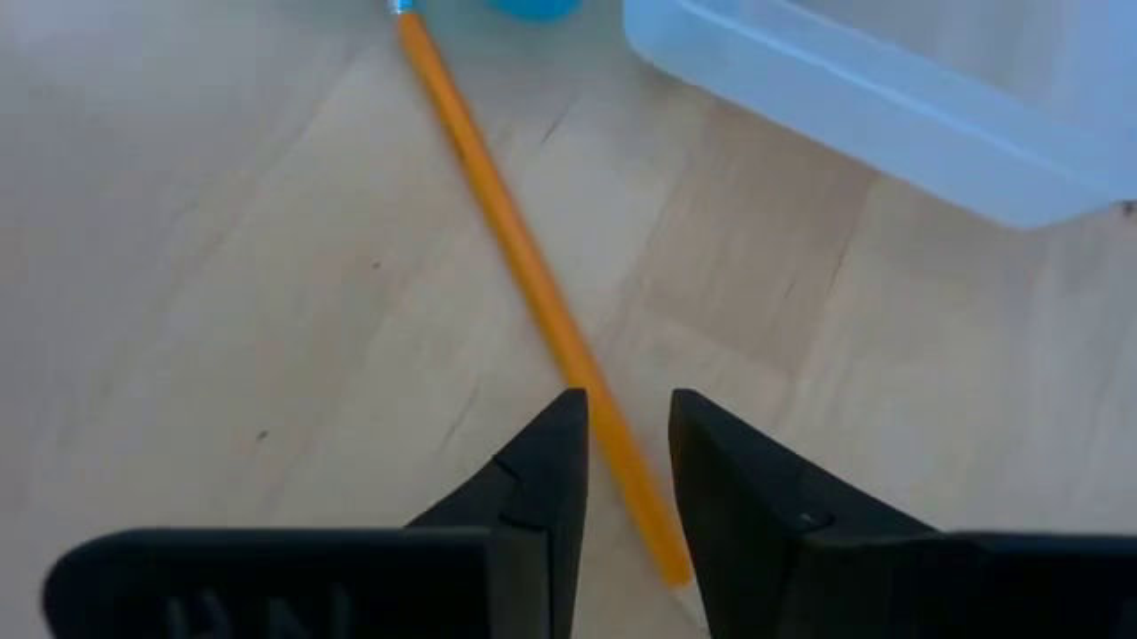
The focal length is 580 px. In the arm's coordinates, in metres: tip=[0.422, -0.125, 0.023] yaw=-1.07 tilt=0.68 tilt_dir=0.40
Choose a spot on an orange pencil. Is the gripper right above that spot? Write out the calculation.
Orange pencil: at (533, 284)
Going straight down, the gripper lands at: (609, 442)
Error right in the picture: about -0.018 m
Error up in the picture: about 0.037 m
Picture right, in the arm's axes = (cos(yaw), sin(yaw)) = (cos(-1.07), sin(-1.07)) = (0.480, -0.877)
Picture up, in the arm's axes = (-sin(yaw), cos(yaw)) = (0.877, 0.480)
Move = error right * picture right + error up * picture up = -0.018 * (0.480, -0.877) + 0.037 * (0.877, 0.480) = (0.024, 0.034) m
Target = tip + move = (0.422, -0.125) + (0.024, 0.034) = (0.446, -0.091) m
Length of the move = sqrt(0.024^2 + 0.034^2) = 0.042 m
Lined up (within 0.02 m)? 0.042 >= 0.02, so no
